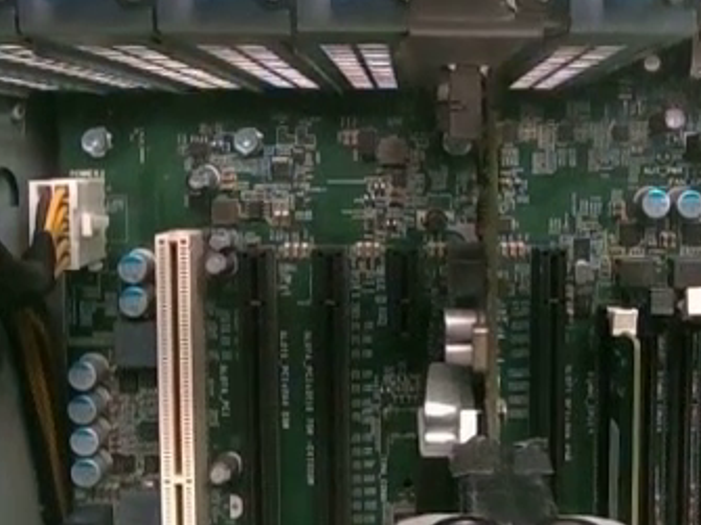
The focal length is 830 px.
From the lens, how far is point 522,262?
9.12 inches

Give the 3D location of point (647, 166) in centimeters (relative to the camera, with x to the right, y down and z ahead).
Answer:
(8.5, -2.7, 22.5)

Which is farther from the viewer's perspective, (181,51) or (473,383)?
(473,383)

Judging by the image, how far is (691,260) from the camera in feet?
0.737

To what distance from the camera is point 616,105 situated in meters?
0.224

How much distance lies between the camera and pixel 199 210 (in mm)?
238

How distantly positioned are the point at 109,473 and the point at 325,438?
61mm

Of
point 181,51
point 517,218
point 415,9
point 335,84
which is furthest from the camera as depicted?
point 517,218

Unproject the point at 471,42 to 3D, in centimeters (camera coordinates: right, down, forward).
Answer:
(1.9, -3.4, 12.5)

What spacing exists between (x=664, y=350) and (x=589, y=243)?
3.7 centimetres

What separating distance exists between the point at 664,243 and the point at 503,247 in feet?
0.153

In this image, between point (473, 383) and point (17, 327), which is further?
point (17, 327)

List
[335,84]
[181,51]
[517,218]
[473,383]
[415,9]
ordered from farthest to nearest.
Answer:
1. [517,218]
2. [335,84]
3. [473,383]
4. [181,51]
5. [415,9]

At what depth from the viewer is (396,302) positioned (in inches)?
9.27

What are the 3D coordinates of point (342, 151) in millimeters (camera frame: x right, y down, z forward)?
(-2, -31, 233)

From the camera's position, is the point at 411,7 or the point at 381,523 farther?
the point at 381,523

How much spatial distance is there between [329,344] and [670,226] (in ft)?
0.338

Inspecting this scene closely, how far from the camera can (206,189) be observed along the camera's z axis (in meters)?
0.236

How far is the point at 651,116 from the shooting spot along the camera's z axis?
8.77 inches

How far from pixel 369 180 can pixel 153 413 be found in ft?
0.294

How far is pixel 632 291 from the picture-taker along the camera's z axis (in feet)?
0.751

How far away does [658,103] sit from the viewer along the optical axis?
22.2 centimetres
